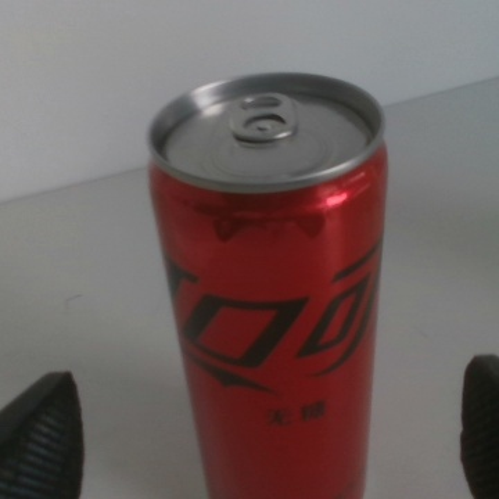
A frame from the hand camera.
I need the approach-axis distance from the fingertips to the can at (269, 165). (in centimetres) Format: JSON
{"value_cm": 4.9}
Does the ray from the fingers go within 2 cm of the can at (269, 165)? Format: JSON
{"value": false}
